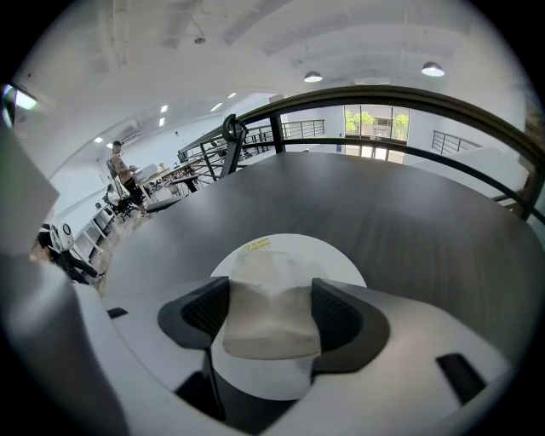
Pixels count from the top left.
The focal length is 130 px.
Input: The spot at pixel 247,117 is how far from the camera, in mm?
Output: The spot at pixel 247,117 sits about 694 mm away.
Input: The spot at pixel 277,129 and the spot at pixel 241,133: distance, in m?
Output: Somewhere around 0.224 m.
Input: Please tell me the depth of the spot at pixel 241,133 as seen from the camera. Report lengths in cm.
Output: That's 63.9 cm.
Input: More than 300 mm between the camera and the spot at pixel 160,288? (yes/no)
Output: no
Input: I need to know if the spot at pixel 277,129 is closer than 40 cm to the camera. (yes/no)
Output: no
